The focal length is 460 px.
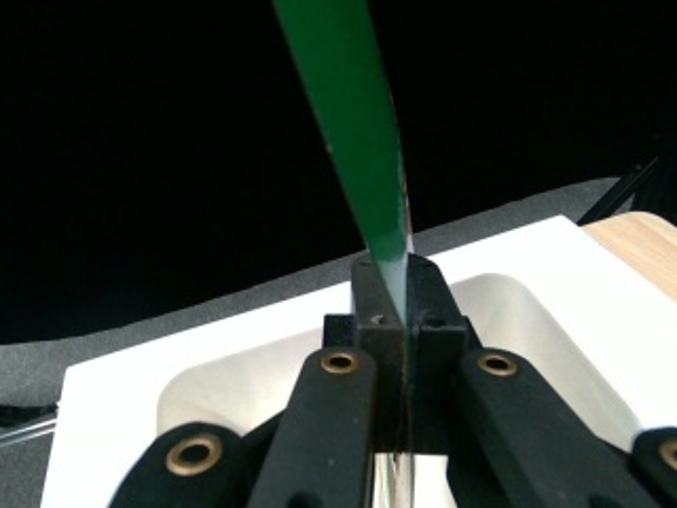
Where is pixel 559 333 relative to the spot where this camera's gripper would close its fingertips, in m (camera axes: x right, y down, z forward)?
(0.117, 0.039, 0.150)

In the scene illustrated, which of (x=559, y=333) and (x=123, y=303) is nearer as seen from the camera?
(x=559, y=333)

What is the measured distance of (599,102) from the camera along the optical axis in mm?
1131

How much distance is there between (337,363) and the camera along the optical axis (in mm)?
73

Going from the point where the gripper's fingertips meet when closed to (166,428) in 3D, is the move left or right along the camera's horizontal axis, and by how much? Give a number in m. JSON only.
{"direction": "left", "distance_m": 0.106}

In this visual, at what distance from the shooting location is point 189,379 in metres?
0.279

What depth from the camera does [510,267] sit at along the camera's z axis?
440mm

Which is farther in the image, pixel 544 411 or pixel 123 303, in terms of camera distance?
pixel 123 303

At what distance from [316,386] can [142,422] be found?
35.0cm

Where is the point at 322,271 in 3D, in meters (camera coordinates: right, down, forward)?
(-0.041, 0.047, 1.194)

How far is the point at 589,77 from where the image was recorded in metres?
1.080

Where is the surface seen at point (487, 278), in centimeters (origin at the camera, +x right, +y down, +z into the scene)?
(9.9, 1.6, 30.3)

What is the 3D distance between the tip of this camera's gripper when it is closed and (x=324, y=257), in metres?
1.050

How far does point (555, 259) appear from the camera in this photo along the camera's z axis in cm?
43.9

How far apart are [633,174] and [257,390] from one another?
137.5 cm

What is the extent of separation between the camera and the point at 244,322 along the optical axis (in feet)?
1.397

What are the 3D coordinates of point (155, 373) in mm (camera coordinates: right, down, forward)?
(-157, 103, 396)

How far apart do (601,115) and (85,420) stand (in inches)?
50.14

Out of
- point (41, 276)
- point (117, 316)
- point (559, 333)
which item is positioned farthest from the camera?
point (117, 316)

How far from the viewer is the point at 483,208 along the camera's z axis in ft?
4.195

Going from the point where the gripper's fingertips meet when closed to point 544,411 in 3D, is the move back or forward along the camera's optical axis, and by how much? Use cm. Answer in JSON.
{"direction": "back", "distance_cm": 5.2}

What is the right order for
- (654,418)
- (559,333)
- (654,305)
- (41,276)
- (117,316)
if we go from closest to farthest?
(559,333), (654,418), (654,305), (41,276), (117,316)

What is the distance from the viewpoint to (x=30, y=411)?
119.6 cm

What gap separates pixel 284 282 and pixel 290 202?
10.32 inches

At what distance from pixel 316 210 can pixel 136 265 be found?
43.4 cm

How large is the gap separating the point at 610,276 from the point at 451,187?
0.817 metres
